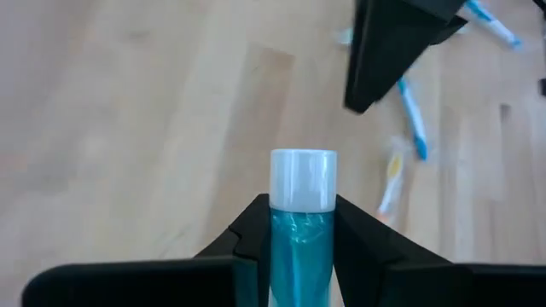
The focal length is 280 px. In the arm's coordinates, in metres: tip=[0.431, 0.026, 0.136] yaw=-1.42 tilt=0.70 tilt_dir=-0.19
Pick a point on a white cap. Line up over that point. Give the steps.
White cap: at (303, 177)
Going straight down, the gripper lands at: (300, 204)
Offset right in the picture ≈ -0.008 m
Offset up in the picture ≈ 0.004 m
Picture right, in the arm's axes = (cos(yaw), sin(yaw)) = (cos(-1.42), sin(-1.42)) = (0.150, -0.989)
Picture up, in the arm's axes = (-sin(yaw), cos(yaw)) = (0.989, 0.150)
Move = offset right × picture right + offset up × picture up = -0.008 × (0.150, -0.989) + 0.004 × (0.989, 0.150) = (0.003, 0.009) m
Target = tip + move = (0.431, 0.026) + (0.003, 0.009) = (0.434, 0.035) m
Length of the move = √(0.003² + 0.009²) = 0.009 m
Lined up before moving (within 0.02 m)? 0.009 < 0.02, so yes
